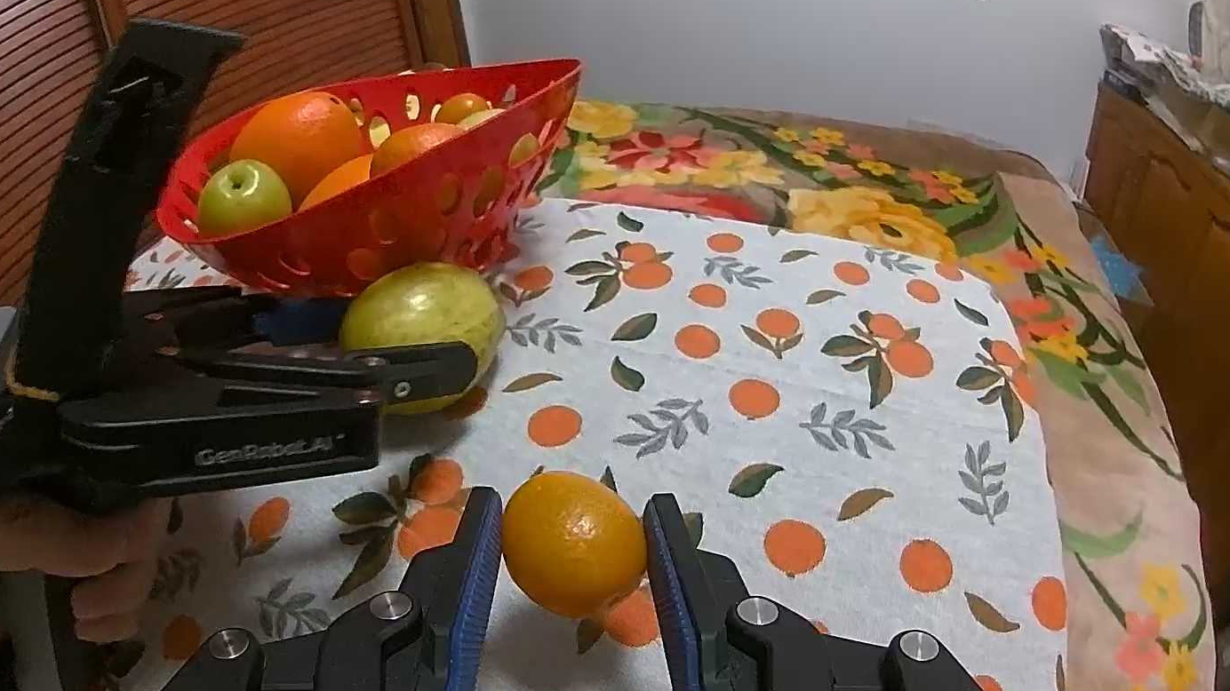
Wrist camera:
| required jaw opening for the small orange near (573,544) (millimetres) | 35 |
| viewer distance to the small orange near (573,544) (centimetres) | 11.1 |
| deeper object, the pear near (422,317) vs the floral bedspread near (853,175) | floral bedspread |
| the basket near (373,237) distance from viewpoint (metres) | 0.196 |
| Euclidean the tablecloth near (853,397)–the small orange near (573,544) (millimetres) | 151 |
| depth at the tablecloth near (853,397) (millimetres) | 205 |
